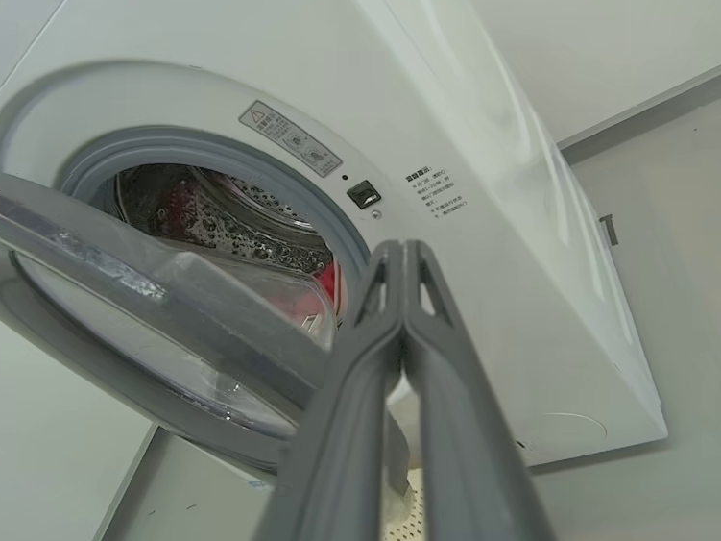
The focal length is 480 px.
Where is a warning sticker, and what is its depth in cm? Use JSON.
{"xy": [263, 119], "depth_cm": 33.6}
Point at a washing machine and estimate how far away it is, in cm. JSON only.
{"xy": [174, 93], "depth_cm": 33.4}
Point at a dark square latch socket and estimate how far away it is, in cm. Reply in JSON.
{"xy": [366, 196], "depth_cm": 36.1}
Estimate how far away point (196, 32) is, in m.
0.296
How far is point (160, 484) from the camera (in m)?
1.056
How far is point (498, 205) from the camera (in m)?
0.340
